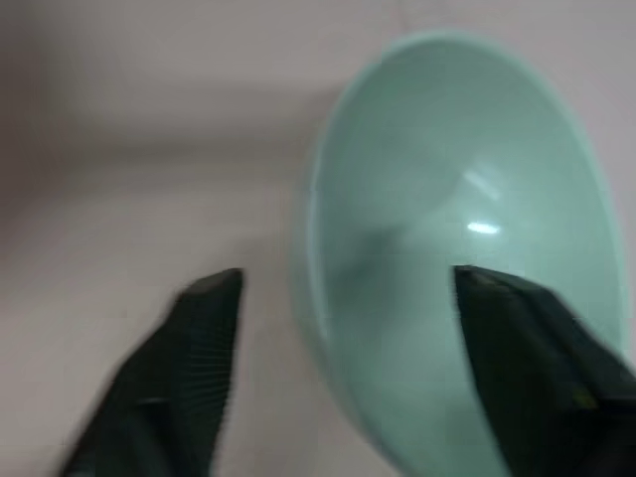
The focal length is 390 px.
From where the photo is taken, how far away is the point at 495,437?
0.076 m

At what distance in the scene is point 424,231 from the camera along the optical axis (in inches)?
6.42

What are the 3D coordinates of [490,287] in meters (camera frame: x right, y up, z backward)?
(0.037, -0.010, -0.082)

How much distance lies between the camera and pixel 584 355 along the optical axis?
0.202 ft

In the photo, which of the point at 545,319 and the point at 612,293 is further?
the point at 612,293

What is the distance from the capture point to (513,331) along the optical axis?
0.234ft

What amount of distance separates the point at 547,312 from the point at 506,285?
1.1 centimetres

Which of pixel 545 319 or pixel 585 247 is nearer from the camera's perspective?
pixel 545 319

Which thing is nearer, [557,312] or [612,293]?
[557,312]

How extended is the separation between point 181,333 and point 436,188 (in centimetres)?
13.1

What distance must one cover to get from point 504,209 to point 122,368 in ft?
0.555

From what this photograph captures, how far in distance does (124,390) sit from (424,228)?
130mm

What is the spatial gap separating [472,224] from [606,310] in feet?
0.216

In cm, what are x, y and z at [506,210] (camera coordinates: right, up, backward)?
(8.9, 1.3, -17.9)

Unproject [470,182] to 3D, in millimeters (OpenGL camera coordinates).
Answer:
(71, 25, -175)

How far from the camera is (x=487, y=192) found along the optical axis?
17.7 cm

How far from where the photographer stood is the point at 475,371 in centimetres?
8.8

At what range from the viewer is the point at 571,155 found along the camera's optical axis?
0.176 meters

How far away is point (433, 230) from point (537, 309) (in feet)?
0.322

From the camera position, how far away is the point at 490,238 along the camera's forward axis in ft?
0.582

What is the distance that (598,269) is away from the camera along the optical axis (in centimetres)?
17.5
